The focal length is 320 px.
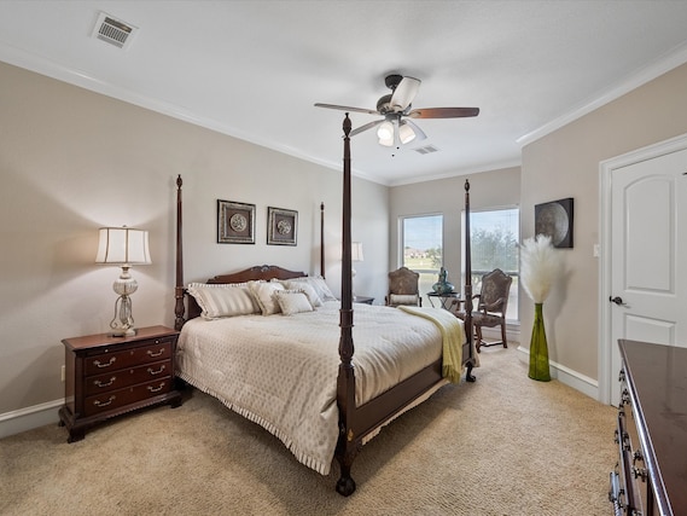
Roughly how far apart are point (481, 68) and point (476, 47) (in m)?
0.28

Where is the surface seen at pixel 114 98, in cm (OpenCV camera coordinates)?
(-203, -141, 296)

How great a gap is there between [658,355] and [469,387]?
2056 mm

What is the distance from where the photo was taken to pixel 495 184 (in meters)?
5.00

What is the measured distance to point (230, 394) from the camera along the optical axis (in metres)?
2.47

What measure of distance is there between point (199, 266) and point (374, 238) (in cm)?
325

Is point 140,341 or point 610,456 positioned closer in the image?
point 610,456

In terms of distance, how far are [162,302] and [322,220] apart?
2.37 metres

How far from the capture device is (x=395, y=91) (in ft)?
8.03

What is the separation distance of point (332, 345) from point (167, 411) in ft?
5.62

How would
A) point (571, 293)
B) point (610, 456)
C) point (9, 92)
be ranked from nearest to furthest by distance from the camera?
1. point (610, 456)
2. point (9, 92)
3. point (571, 293)

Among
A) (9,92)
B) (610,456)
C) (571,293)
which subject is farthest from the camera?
(571,293)

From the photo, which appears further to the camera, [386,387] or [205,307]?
[205,307]

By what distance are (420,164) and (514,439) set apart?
13.0ft

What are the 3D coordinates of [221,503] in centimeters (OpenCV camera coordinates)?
(-65, 132, 177)

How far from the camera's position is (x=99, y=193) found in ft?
9.47

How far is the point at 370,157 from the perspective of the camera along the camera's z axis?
4.77 metres

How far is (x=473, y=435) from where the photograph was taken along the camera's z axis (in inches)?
92.8

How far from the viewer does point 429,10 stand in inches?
75.1

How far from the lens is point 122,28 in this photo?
2.20 metres

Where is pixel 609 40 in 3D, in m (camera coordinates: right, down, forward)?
(1.79, -1.47, 2.12)

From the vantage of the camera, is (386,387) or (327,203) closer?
(386,387)

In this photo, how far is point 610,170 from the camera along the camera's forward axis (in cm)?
278
